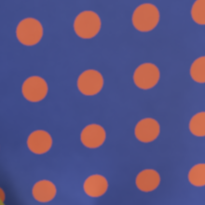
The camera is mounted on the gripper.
viewer distance to the point at <18, 116>:
104 mm.
distance from camera to the point at <204, 131>:
123 mm.
lens-to-point at <79, 98> distance:
109 mm.
